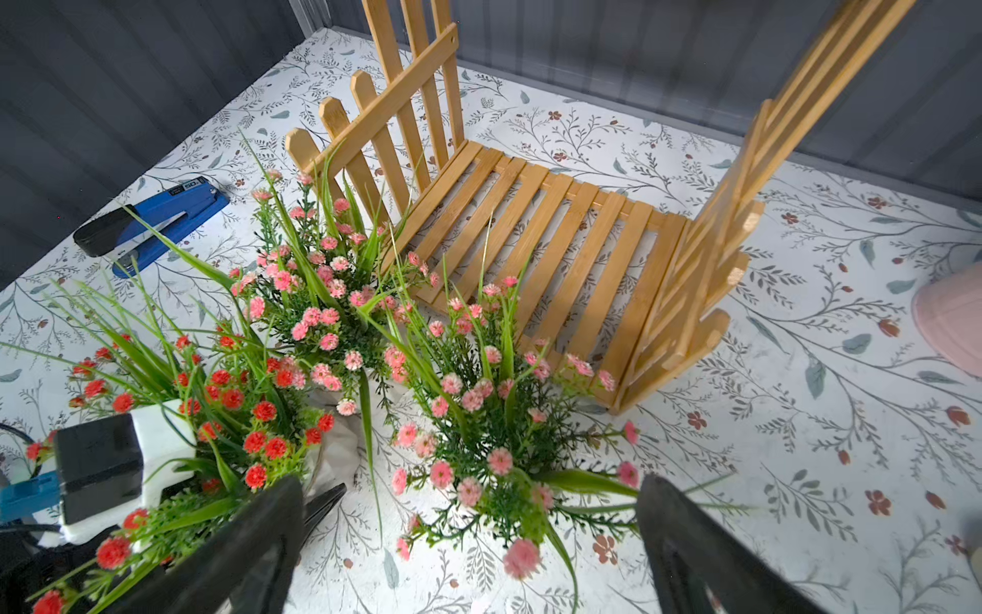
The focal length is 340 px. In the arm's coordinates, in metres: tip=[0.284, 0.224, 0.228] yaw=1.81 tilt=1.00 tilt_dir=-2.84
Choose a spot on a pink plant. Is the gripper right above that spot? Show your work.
Pink plant: at (499, 459)
Spot straight below the gripper: (492, 507)
Gap right in the picture ≈ 0.004 m
Gap up in the picture ≈ 0.017 m
Picture right, in the arm's axes = (cos(yaw), sin(yaw)) = (cos(1.81), sin(1.81)) = (-0.237, 0.972)
Picture up, in the arm's axes = (-sin(yaw), cos(yaw)) = (-0.972, -0.237)
Move = gap right · picture right + gap up · picture up = 0.004 · (-0.237, 0.972) + 0.017 · (-0.972, -0.237) = (-0.017, 0.000) m
New position = tip + move = (0.284, 0.224) + (-0.017, 0.000) = (0.267, 0.224) m
Length of the move = √((-0.017)² + 0.000²) = 0.017 m
Lined up (within 0.02 m)? 0.017 < 0.02, so yes
